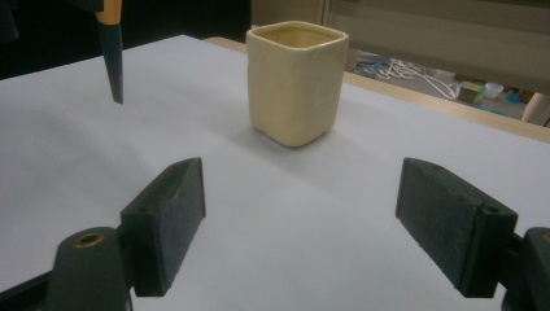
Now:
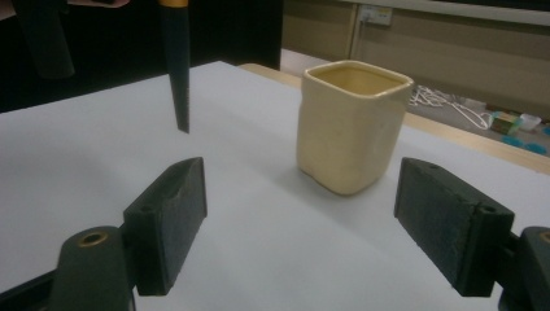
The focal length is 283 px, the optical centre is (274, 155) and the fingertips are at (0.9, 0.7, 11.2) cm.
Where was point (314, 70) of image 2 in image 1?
[259, 30]
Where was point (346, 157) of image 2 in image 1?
[291, 110]
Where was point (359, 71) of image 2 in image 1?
[304, 31]
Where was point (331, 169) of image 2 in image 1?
[279, 123]
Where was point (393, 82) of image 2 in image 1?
[331, 38]
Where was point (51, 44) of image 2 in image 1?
out of view
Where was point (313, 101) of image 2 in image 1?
[256, 59]
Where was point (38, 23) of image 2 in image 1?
out of view
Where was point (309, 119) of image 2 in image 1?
[255, 77]
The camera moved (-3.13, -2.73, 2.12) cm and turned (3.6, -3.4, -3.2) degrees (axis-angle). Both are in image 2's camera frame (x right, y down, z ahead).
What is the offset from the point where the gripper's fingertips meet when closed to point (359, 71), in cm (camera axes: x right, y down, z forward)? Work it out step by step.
In image 1: (304, 31)
Lens distortion: small
With the camera's turn undone = (304, 31) rotated by (-3.6, 3.4, 3.2) degrees = (326, 53)
Disparity in x = 326 - 359 = -33 px
Pixels from centre = 326 - 274 = 52 px
Depth = (focal length * move right - pixels from centre * move ahead) / disparity = (283 * (-3.13) - 52 * 2.12) / (-33) = (-885.79 - 110.24) / (-33) = -996.03 / (-33) = 30.2 cm
Right of the camera = (x - centre x) * depth / focal length = (359 - 274) * 30.2 / 283 = 9.1 cm
Down from the camera = (y - centre y) * depth / focal length = (71 - 155) * 30.2 / 283 = -9.0 cm
From the fingertips = (right, down, depth) - fingertips = (9.1, -9.0, 30.2) - (0.9, 0.7, 11.2) = (8.2, -9.7, 19.0) cm
Between the fingers? no
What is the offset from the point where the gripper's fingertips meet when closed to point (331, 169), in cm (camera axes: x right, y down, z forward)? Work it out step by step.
In image 1: (279, 123)
Lens distortion: small
With the camera's turn undone = (279, 123) rotated by (-3.6, 3.4, 3.2) degrees = (297, 142)
Disparity in x = 297 - 331 = -34 px
Pixels from centre = 297 - 274 = 23 px
Depth = (focal length * move right - pixels from centre * move ahead) / disparity = (283 * (-3.13) - 23 * 2.12) / (-34) = (-885.79 - 48.76) / (-34) = -934.55 / (-34) = 27.5 cm
Right of the camera = (x - centre x) * depth / focal length = (331 - 274) * 27.5 / 283 = 5.5 cm
Down from the camera = (y - centre y) * depth / focal length = (169 - 155) * 27.5 / 283 = 1.4 cm
From the fingertips = (right, down, depth) - fingertips = (5.5, 1.4, 27.5) - (0.9, 0.7, 11.2) = (4.6, 0.7, 16.3) cm
Between the fingers? no
